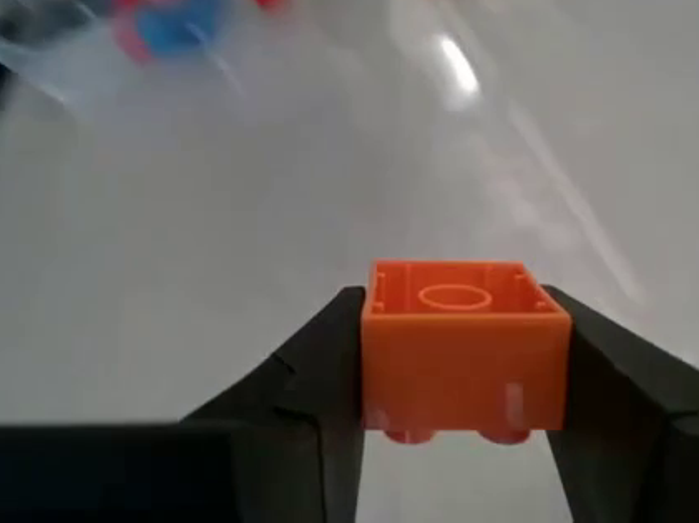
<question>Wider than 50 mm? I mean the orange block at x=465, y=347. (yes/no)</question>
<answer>no</answer>
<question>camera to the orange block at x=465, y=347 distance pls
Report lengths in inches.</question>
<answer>3.3 in from the camera.</answer>
